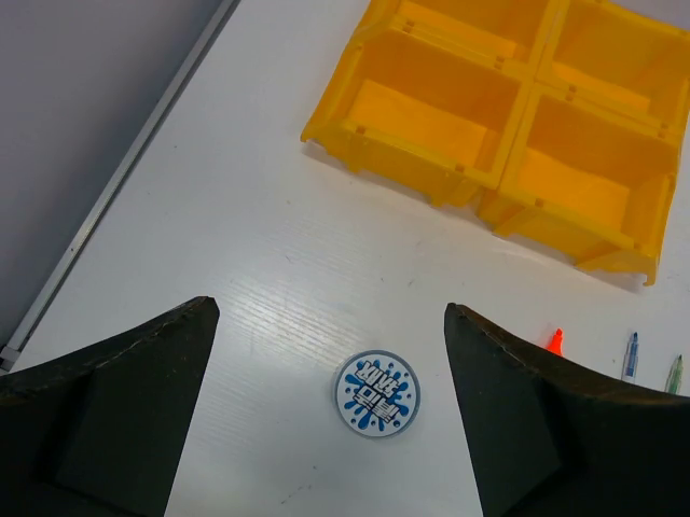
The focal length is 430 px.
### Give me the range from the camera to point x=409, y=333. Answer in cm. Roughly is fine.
39

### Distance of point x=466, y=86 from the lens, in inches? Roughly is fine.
16

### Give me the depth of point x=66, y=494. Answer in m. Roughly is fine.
0.07

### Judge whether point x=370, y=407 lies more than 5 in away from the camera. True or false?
true

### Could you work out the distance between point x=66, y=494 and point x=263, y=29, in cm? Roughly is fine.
49

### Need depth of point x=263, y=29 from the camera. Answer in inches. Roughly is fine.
18

